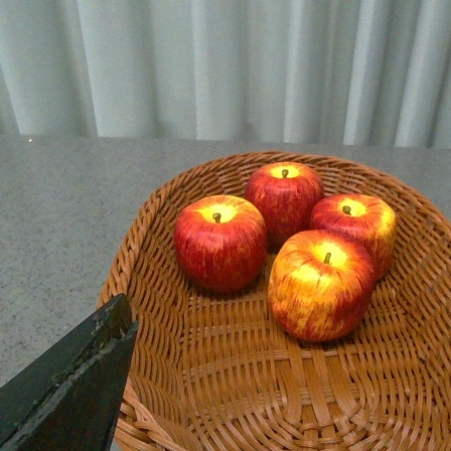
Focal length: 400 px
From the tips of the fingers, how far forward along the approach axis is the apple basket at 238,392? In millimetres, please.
76 mm
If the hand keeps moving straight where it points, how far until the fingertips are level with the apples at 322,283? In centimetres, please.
11.2 cm
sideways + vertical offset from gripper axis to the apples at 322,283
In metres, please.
right: 0.031 m and down: 0.087 m
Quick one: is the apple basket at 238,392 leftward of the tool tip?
yes
